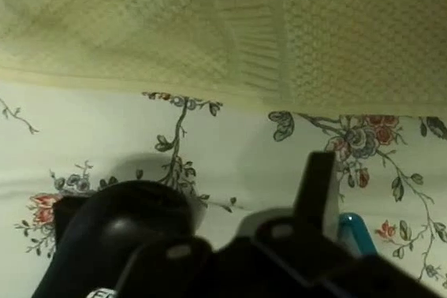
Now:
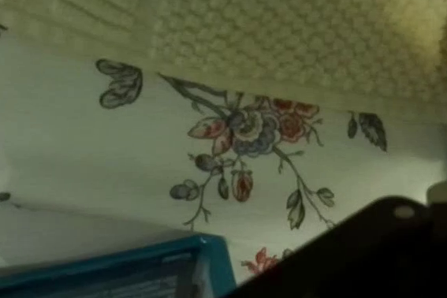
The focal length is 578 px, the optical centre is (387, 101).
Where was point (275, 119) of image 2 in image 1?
[373, 131]
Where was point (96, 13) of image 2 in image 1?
[260, 85]
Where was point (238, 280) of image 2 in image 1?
[375, 243]
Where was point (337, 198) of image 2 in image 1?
[424, 179]
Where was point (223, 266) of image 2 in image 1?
[363, 234]
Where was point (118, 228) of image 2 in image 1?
hidden
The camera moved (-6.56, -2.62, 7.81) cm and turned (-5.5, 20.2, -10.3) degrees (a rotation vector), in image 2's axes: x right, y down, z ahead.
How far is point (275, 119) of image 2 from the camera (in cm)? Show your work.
In image 1: (373, 131)
Lens distortion: small
Without the rotation = (373, 131) rotated by (5.5, -20.2, 10.3) degrees = (159, 53)
Parallax in x = 159 - 275 = -116 px
Pixels from centre = 159 - 387 = -228 px
Depth = (focal length × move right - pixels from centre × move ahead) / parallax = (578 × (-6.56) - (-228) × 7.81) / (-116) = (-3791.68 - (-1780.68)) / (-116) = -2011 / (-116) = 17.3 cm
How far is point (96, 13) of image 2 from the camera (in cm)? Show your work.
In image 1: (260, 85)
Lens distortion: small
Without the rotation = (260, 85) rotated by (5.5, -20.2, 10.3) degrees = (28, -25)
Parallax in x = 28 - 96 = -68 px
Pixels from centre = 28 - 387 = -359 px
Depth = (focal length × move right - pixels from centre × move ahead) / parallax = (578 × (-6.56) - (-359) × 7.81) / (-68) = (-3791.68 - (-2803.79)) / (-68) = -987.89 / (-68) = 14.5 cm
